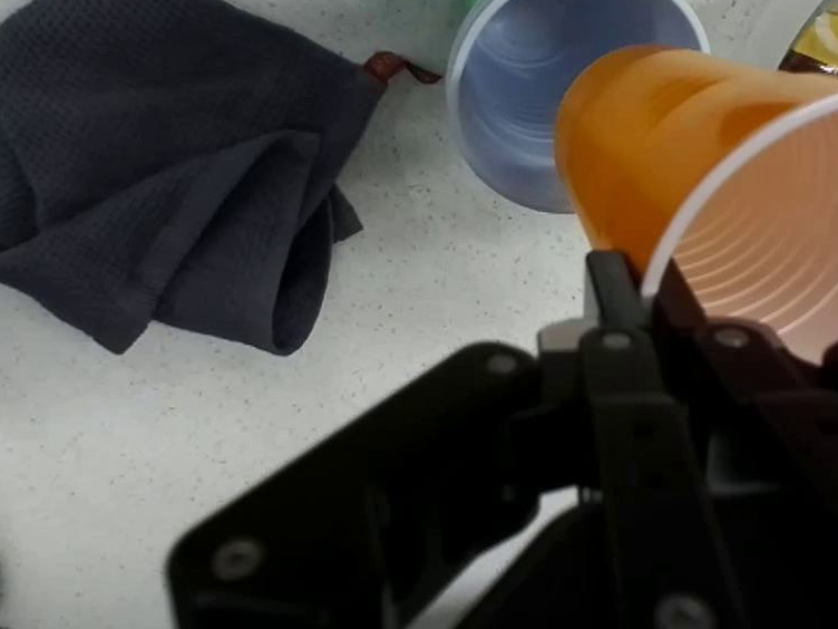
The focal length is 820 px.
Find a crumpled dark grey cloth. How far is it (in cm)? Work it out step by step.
Pixel: (152, 138)
Edges: (71, 325), (244, 11)
Apparent size = √((244 - 71)² + (325 - 11)²) = 359 px
Physical size ≈ 17.7 cm
Distance from the camera = focal length · physical size / apparent size = 820 · 17.7 / 359 = 40.4 cm
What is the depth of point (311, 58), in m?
0.387
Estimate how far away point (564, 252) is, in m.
0.466
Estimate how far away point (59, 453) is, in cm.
50.2
